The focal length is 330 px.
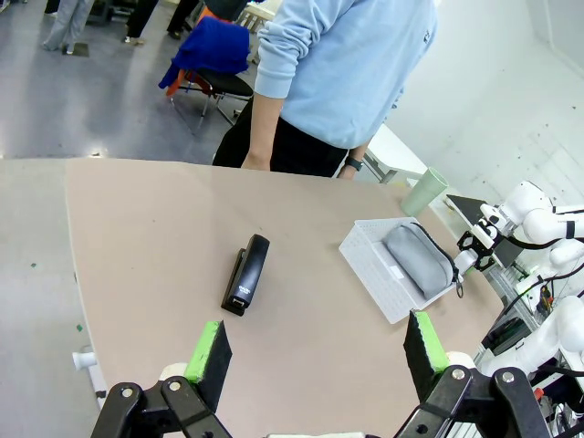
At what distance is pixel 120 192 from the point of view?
0.462 m

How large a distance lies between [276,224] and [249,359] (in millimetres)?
287

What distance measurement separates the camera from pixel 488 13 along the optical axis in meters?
1.913

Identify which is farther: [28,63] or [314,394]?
[28,63]

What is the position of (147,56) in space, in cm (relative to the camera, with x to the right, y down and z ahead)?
(-146.1, -169.4, 282.4)

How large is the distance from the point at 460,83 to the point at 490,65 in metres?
0.400

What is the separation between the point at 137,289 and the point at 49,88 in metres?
2.271

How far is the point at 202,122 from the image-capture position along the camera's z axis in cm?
250.9

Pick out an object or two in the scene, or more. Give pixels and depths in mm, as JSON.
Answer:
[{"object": "basket", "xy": [370, 265], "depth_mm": 620}, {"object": "stapler", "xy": [246, 274], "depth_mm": 440}]

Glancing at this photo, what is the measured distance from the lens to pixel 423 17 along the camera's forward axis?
0.717m

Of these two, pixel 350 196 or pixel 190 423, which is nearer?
pixel 190 423

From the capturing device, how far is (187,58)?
218.6 cm

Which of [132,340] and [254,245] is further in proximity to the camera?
[254,245]

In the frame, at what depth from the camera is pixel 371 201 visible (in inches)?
37.10

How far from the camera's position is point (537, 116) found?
2.408 m

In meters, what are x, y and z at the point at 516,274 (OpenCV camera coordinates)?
(1.451, 0.327, 1.784)

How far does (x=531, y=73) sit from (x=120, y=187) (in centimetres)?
353.2

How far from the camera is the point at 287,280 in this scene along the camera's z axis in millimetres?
537
